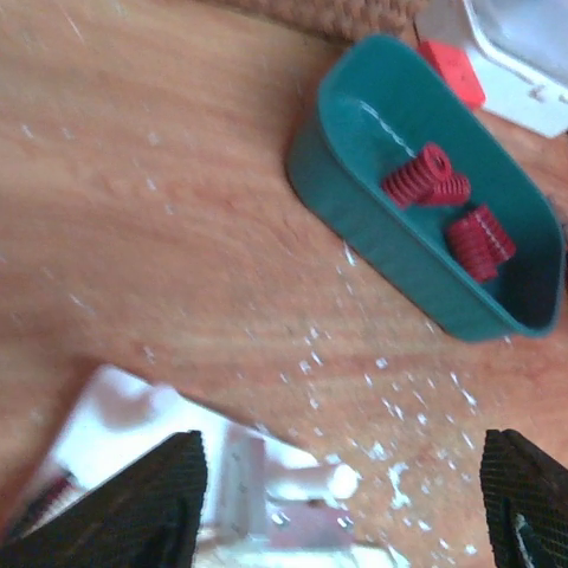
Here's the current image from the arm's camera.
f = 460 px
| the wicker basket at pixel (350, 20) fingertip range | 392 millimeters |
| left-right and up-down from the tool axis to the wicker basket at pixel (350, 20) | right 5 millimeters, up 110 millimeters |
